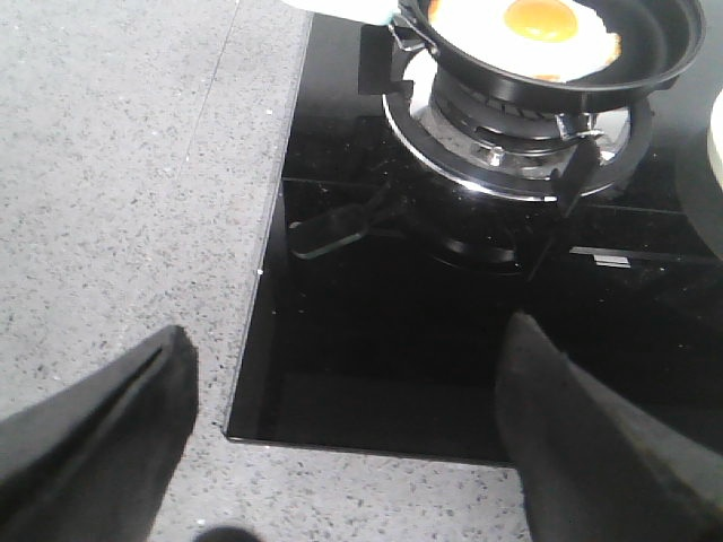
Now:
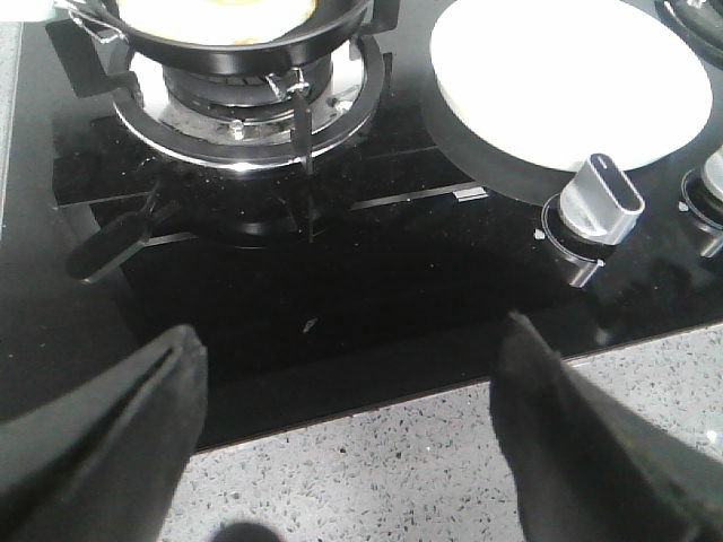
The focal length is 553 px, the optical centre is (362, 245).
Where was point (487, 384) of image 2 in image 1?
hidden
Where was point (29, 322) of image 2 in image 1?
[291, 287]
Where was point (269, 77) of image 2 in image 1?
[559, 116]
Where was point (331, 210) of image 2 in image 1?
[578, 258]
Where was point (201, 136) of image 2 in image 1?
[462, 154]
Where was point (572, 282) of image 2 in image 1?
out of view
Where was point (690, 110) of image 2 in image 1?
out of view
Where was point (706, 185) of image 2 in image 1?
out of view
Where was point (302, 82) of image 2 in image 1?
[594, 129]
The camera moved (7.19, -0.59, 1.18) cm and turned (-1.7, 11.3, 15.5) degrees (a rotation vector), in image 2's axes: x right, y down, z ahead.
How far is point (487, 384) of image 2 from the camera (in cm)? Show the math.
Same point in image 1: hidden, so can't triangulate
Estimated depth ≈ 26.4 cm
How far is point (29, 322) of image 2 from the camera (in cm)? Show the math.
Same point in image 1: (291, 287)
Lens distortion: small
Without the rotation = (291, 287) rotated by (1.7, -11.3, -15.5) degrees = (190, 305)
Parallax in x = 190 − 29 = 161 px
Pixels from centre = 190 − 362 = -172 px
Depth = (focal length × move right − pixels from centre × move ahead) ÷ parallax = (553 × 7.19 − (-172) × 1.18) ÷ 161 = (3976.07 − (-202.96)) ÷ 161 = 4179.03 ÷ 161 = 26.0 cm
